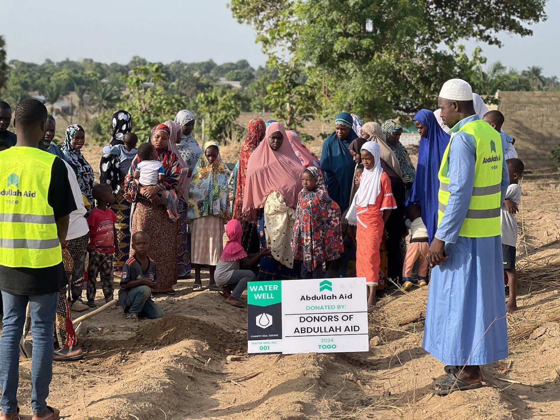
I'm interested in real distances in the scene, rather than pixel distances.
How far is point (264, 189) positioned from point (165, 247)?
1.29 metres

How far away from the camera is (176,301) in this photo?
6.75 meters

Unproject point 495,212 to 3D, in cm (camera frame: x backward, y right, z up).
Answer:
(-413, 143, -2)

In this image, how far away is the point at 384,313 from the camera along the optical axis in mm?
6562

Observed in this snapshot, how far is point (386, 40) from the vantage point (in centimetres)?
1468

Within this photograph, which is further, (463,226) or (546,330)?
(546,330)

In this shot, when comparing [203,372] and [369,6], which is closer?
[203,372]

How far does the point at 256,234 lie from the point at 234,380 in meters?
2.86

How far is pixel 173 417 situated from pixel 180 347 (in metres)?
1.26

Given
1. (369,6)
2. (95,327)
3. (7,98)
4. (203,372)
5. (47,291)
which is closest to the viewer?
(47,291)

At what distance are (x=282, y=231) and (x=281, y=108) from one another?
441 inches

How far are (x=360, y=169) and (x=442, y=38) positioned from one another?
1188 cm

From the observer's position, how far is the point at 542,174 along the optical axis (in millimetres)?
17172

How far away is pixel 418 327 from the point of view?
605 cm

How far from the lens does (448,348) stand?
4051 millimetres

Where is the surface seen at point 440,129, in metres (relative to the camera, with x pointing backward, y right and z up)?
(-6.43, 1.65, 0.83)

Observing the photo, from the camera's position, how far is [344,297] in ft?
15.7

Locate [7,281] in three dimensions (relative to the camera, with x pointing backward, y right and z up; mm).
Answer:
(-3533, -1540, -402)

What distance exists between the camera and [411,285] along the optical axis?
704 centimetres

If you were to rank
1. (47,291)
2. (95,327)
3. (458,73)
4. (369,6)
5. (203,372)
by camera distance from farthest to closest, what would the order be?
1. (458,73)
2. (369,6)
3. (95,327)
4. (203,372)
5. (47,291)

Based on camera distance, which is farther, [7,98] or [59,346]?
[7,98]

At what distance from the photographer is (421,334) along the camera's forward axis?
5824 millimetres

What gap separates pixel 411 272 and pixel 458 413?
328 centimetres
